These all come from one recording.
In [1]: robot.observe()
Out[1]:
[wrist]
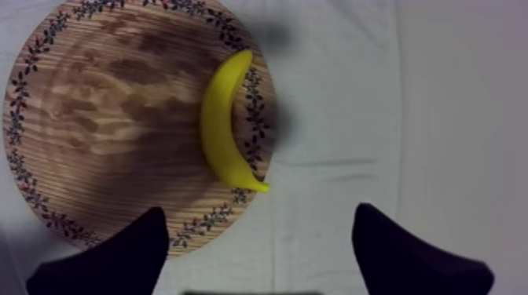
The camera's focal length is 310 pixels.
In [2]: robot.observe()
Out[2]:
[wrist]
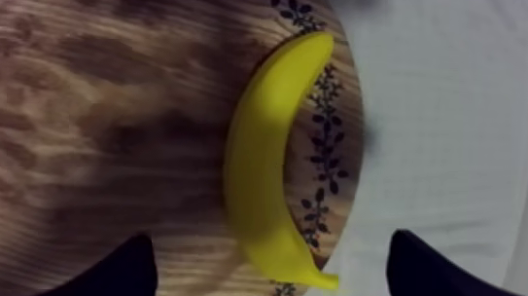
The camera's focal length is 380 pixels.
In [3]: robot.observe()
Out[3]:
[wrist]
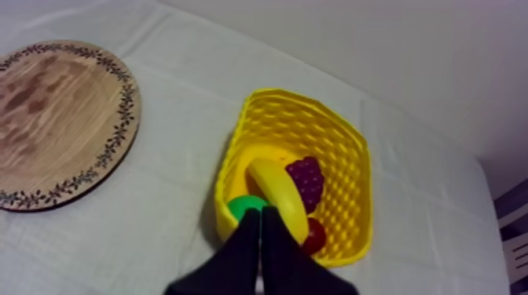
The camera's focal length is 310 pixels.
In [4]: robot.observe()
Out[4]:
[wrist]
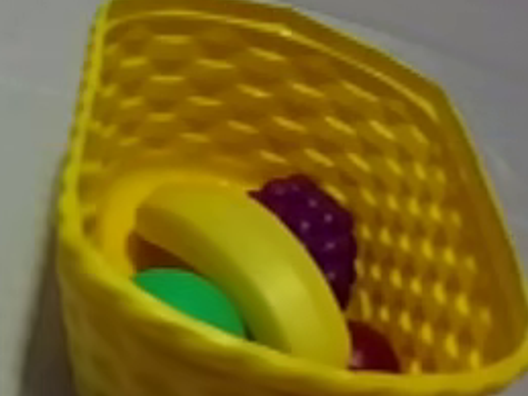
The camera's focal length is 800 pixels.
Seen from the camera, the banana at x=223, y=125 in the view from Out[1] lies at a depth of 11.5 inches.
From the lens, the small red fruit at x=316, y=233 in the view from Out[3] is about 14.0 inches away.
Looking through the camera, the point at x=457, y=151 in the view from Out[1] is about 13.8 inches away.
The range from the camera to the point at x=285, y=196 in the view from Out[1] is 14.3 inches.
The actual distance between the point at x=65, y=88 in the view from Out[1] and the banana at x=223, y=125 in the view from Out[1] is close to 6.9 inches.
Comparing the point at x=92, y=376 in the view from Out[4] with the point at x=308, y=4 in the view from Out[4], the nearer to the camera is the point at x=92, y=376 in the view from Out[4].
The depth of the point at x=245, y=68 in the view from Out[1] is 11.6 inches.
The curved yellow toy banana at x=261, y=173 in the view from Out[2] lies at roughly 7.4 inches from the camera.
